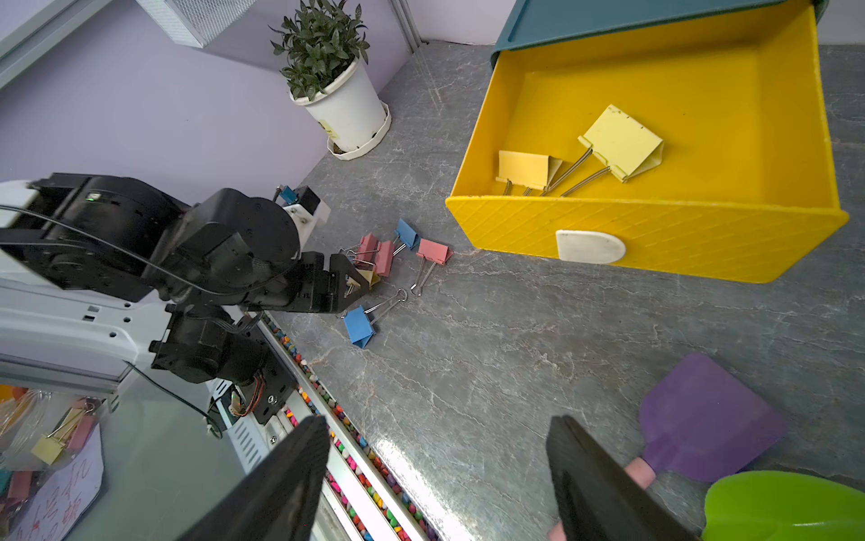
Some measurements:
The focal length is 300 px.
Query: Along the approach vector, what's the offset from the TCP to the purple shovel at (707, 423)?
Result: The purple shovel at (707, 423): 10.9 centimeters.
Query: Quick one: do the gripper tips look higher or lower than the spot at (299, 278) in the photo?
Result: In the photo, the gripper tips appear lower than the spot at (299, 278).
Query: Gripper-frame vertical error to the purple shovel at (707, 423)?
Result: Move the gripper 13.6 centimeters down.
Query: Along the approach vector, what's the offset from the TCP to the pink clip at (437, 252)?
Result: The pink clip at (437, 252): 33.7 centimeters.
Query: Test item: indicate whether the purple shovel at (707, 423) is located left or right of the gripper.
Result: Right, that's it.
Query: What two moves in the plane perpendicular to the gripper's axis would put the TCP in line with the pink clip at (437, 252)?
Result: It's 0.1 centimeters right and 9.5 centimeters down.
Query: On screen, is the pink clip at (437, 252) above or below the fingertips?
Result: The pink clip at (437, 252) appears above the fingertips in the 2D image.
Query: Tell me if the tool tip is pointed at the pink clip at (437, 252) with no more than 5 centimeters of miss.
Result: Nope
